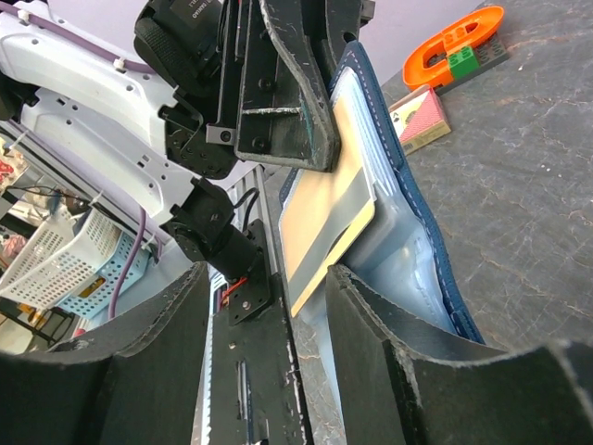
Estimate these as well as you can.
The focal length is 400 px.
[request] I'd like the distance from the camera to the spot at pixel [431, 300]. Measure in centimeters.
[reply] Its depth is about 11 centimeters.
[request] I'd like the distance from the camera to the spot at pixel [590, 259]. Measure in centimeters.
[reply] Its depth is about 29 centimeters.
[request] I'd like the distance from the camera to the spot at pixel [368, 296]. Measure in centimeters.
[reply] Its depth is about 11 centimeters.
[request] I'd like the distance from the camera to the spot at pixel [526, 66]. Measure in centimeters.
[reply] Its depth is about 48 centimeters.
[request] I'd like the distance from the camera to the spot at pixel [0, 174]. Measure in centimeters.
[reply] Its depth is about 72 centimeters.
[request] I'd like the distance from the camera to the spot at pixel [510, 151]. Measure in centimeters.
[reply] Its depth is about 41 centimeters.
